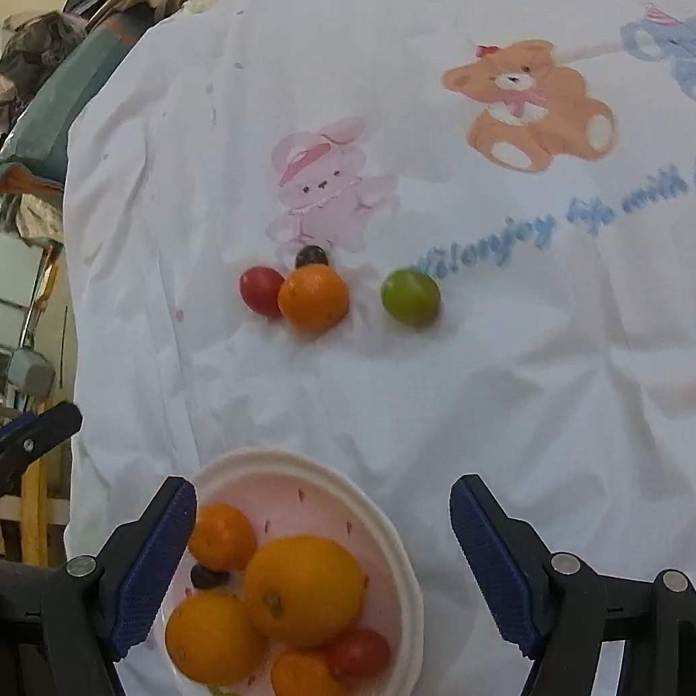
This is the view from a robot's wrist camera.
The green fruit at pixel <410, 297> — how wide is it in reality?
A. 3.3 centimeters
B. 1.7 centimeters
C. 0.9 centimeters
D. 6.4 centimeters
A
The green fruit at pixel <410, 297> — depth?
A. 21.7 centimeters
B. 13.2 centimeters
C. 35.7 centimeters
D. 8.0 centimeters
A
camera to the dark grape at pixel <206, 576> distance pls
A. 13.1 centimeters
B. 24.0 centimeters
B
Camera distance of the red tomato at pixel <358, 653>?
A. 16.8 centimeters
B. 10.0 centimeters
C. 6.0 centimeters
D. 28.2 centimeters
A
